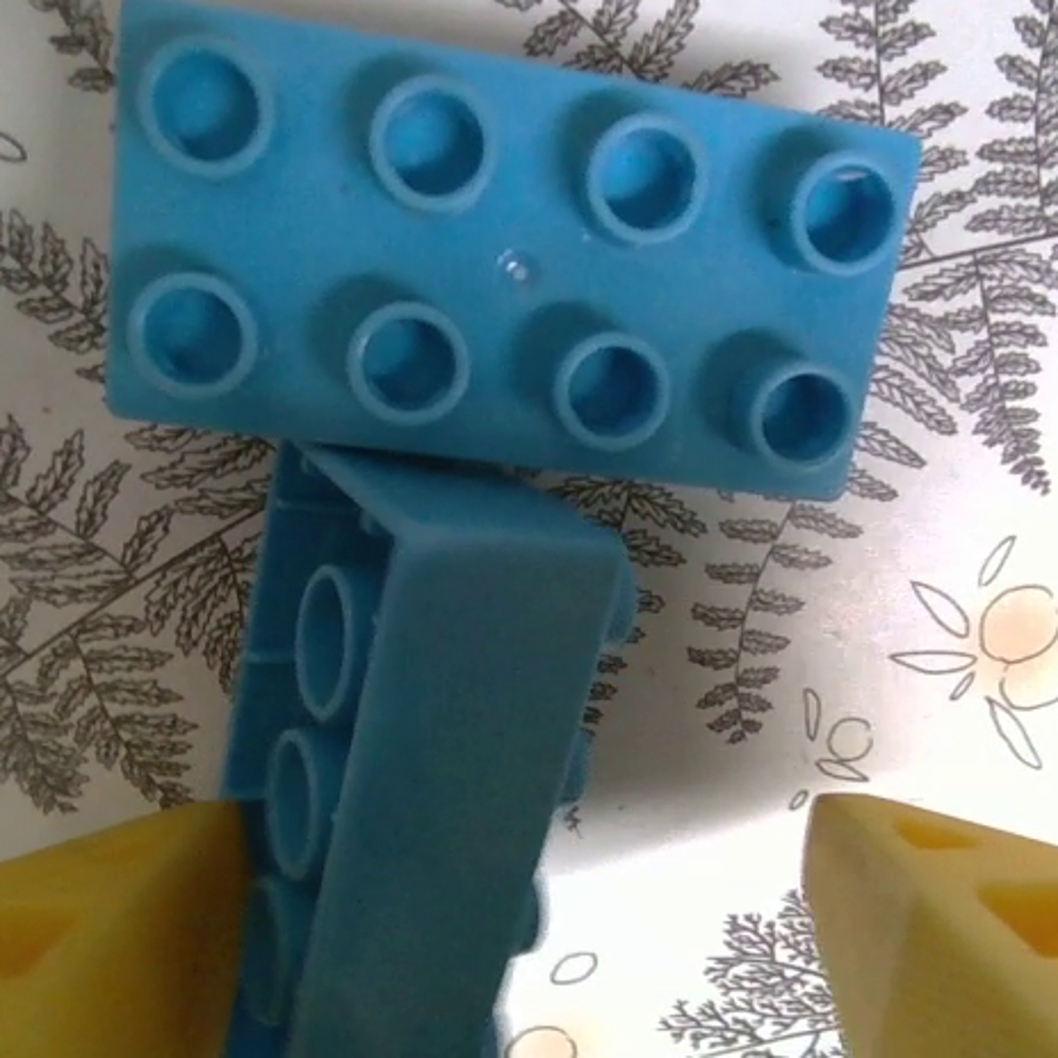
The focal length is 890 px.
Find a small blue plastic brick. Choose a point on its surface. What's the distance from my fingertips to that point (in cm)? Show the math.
Where the fingertips would meet: at (528, 837), depth ≈ 9.4 cm
Small blue plastic brick: at (400, 247), depth ≈ 6.7 cm
Ahead = object depth − fingertip depth = 6.7 − 9.4 = -2.7 cm
Right of the fingertips ≈ -1.0 cm
Down from the fingertips ≈ -5.4 cm
Straight-line distance = √(ahead² + right² + down²) = √((-2.7)² + (-1.0)² + (-5.4)²) = 6.1 cm
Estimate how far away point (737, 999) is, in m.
0.117
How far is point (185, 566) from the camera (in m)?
0.094
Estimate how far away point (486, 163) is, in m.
0.064
